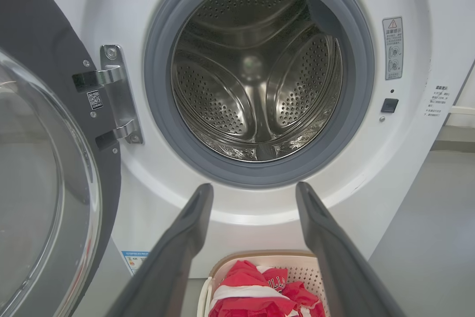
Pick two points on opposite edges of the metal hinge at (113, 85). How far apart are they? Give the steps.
True size ~ 14.5 cm
Endpoints: (104, 45), (128, 143)
Apparent size = sqrt((128 - 104)**2 + (143 - 45)**2) = 101 px
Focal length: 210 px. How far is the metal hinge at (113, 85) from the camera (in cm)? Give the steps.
Depth = focal length * true size / apparent size = 210 * 14.5 / 101 = 30.1 cm
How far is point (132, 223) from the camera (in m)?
0.434
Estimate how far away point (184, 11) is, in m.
0.262
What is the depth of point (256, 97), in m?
0.691
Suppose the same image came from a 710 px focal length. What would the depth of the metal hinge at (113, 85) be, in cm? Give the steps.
Depth = focal length * true size / apparent size = 710 * 14.5 / 101 = 101.9 cm
